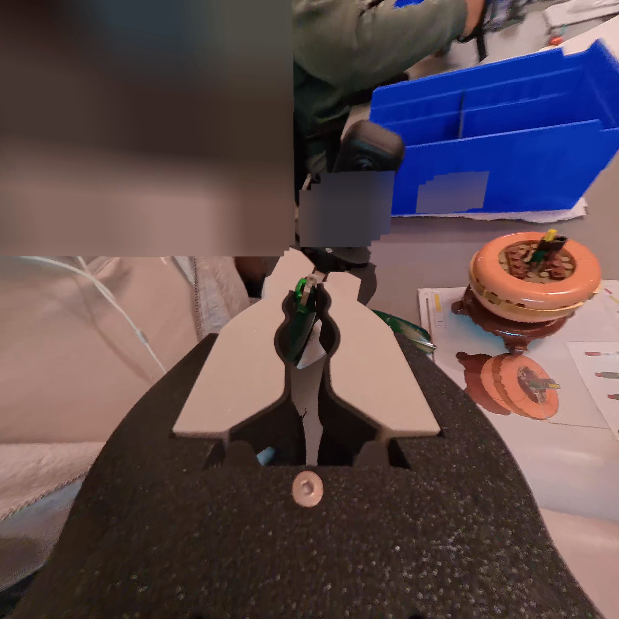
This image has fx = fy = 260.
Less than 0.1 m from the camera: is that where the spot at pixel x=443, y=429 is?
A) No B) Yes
B
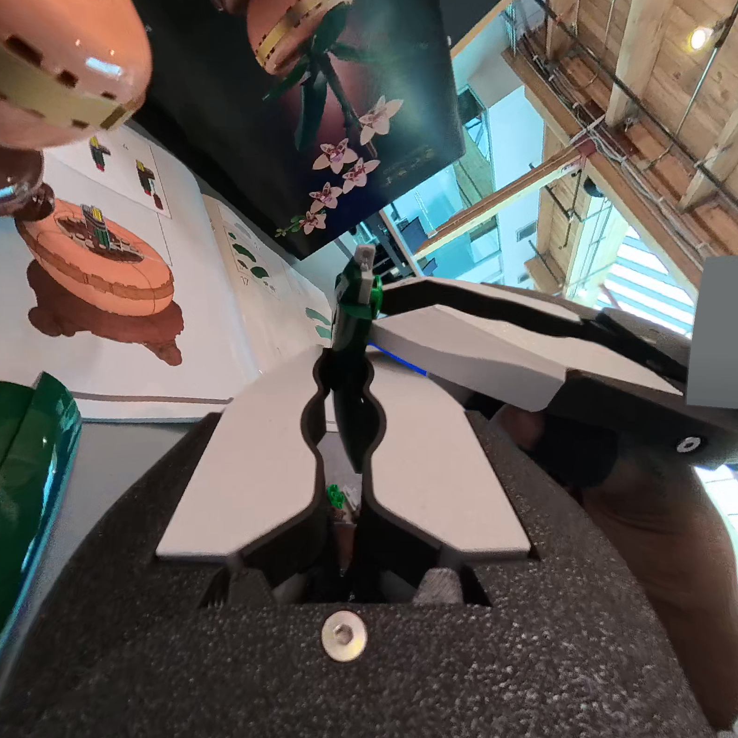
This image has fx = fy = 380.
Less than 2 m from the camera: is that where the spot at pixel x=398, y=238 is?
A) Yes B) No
B
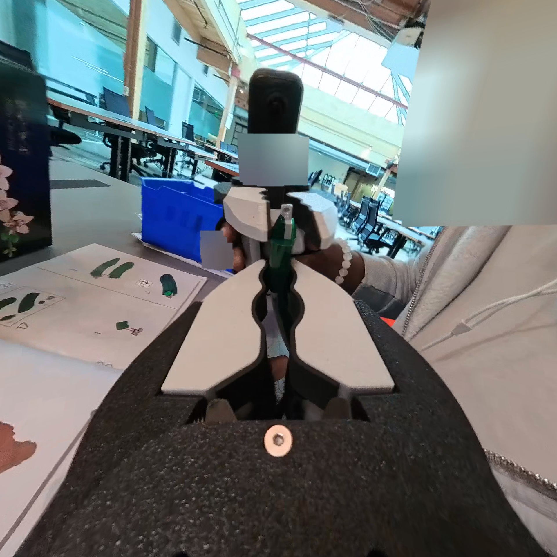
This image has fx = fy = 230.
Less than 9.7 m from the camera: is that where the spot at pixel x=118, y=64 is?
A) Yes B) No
A
